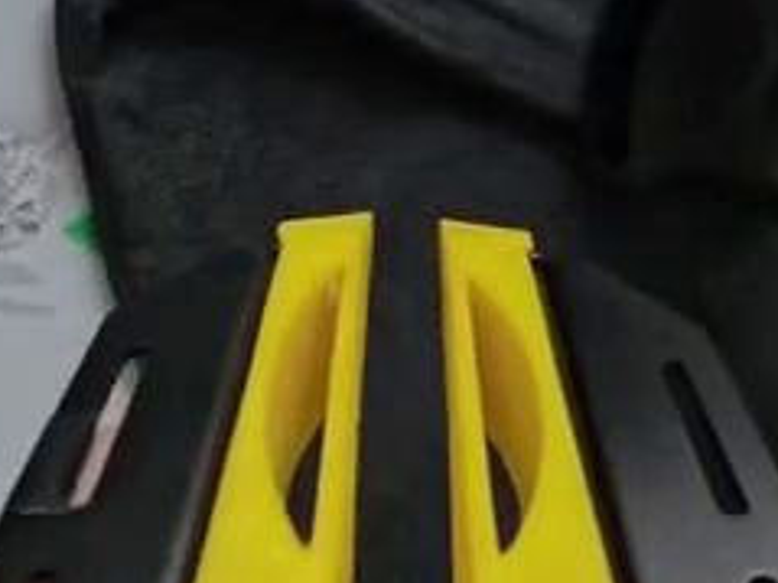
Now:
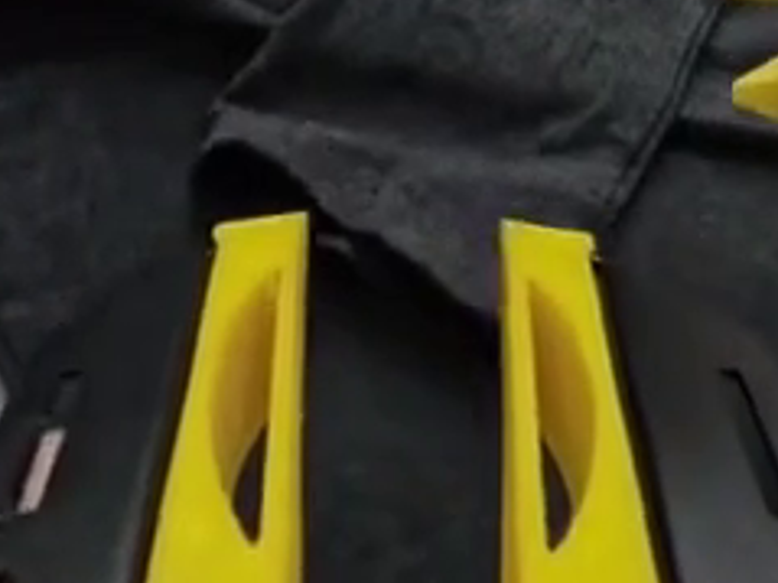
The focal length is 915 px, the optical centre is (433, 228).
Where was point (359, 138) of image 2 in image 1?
[485, 160]
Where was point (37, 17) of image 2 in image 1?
[203, 4]
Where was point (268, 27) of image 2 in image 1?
[413, 45]
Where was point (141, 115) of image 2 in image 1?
[286, 106]
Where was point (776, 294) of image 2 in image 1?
out of view
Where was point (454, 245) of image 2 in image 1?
hidden
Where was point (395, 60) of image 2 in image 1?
[520, 92]
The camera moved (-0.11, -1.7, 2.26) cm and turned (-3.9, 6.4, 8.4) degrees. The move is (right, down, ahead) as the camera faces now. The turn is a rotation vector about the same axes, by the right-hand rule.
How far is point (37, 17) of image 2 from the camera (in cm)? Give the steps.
In image 1: (203, 4)
Lens distortion: too large to triangulate
Depth ≈ 25.7 cm
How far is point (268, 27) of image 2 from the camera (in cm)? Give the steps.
In image 1: (413, 45)
Lens distortion: small
Without the rotation = (413, 45) rotated by (3.9, -6.4, -8.4) degrees = (277, -10)
Parallax in y = -10 − 27 = -37 px
Pixels from centre = -10 − 228 = -238 px
Depth = (focal length × move down − pixels from centre × move ahead) ÷ parallax = (915 × (-1.7) − (-238) × 2.26) ÷ (-37) = (-1555.5 − (-537.88)) ÷ (-37) = -1017.62 ÷ (-37) = 27.5 cm
